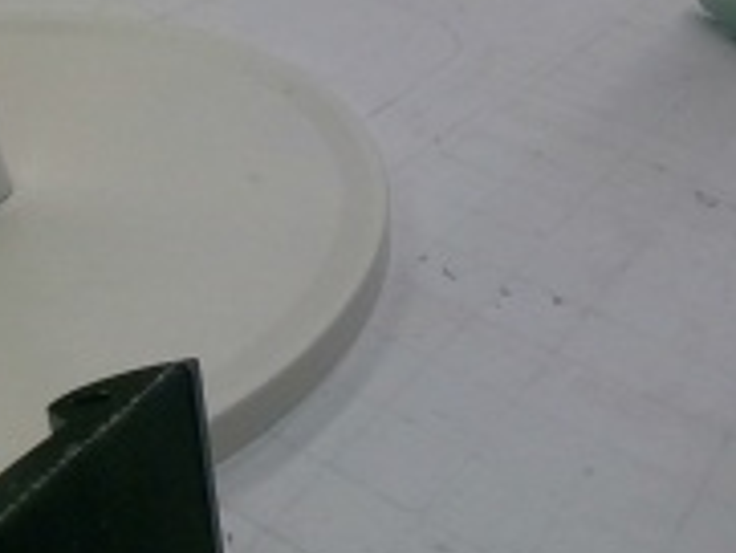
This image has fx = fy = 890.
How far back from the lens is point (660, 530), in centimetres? 17.4 centimetres.
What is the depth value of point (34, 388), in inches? 7.7 inches.
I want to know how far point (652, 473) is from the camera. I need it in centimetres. 18.6 centimetres.
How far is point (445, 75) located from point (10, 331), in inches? 7.2 inches.
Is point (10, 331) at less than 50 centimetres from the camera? Yes.
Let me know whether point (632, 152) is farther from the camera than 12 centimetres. Yes.
